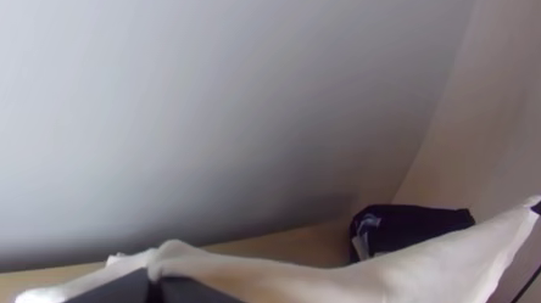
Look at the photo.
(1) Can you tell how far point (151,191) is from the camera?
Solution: approximately 752 mm
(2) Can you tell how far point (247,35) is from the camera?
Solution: approximately 693 mm
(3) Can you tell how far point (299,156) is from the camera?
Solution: approximately 938 mm
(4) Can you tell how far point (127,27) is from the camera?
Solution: approximately 563 mm
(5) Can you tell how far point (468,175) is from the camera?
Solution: approximately 1677 mm
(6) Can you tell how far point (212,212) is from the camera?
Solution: approximately 875 mm
